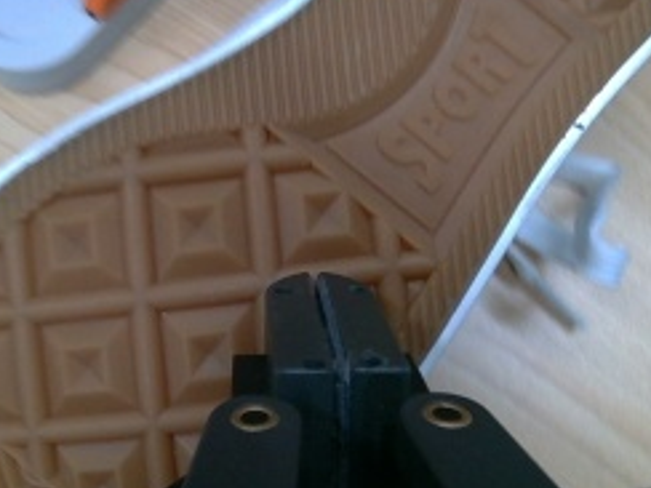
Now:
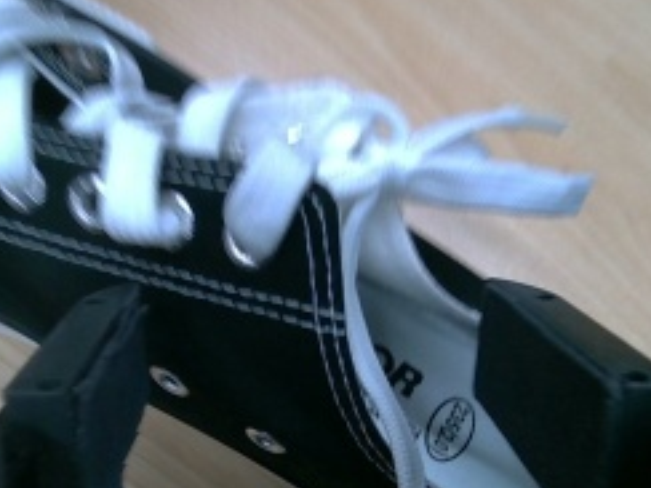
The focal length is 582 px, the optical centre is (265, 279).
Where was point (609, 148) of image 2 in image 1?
out of view
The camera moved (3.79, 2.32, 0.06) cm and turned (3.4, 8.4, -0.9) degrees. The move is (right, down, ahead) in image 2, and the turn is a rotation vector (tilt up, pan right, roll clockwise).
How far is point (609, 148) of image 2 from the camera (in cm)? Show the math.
In image 1: out of view, so can't triangulate
Estimated depth: about 21.1 cm
